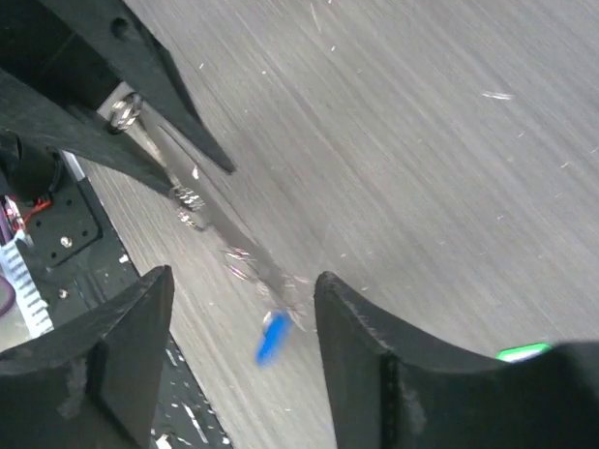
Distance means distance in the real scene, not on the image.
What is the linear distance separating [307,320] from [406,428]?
320 millimetres

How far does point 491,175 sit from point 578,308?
127 mm

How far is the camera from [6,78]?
0.450ft

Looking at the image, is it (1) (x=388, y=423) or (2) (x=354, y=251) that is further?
(2) (x=354, y=251)

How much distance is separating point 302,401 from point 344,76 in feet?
1.010

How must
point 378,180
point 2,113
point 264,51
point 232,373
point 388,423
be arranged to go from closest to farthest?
point 388,423 → point 2,113 → point 232,373 → point 378,180 → point 264,51

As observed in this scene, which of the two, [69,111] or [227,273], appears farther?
[227,273]

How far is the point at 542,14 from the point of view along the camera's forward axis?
0.417 meters

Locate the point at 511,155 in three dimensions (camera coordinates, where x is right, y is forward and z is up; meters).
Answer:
(0.186, 0.393, 0.061)

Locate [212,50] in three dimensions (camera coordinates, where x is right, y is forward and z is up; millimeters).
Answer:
(-94, 442, 187)

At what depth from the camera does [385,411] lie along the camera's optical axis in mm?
67

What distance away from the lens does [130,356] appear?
0.082 m

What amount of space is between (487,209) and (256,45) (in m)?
0.277

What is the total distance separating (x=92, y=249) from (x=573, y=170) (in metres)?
0.451

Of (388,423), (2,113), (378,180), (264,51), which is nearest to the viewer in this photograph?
(388,423)

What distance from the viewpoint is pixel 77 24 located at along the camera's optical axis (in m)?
0.142

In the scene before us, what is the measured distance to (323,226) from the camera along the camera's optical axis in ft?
1.291

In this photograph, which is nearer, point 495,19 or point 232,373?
point 232,373

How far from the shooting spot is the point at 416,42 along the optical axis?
0.423 metres

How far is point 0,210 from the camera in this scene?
1.401 ft

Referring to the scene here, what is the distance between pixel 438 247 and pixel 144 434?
0.329m

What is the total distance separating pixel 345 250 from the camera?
388mm

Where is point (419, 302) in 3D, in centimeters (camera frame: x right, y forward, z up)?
(10.2, 37.3, -6.7)
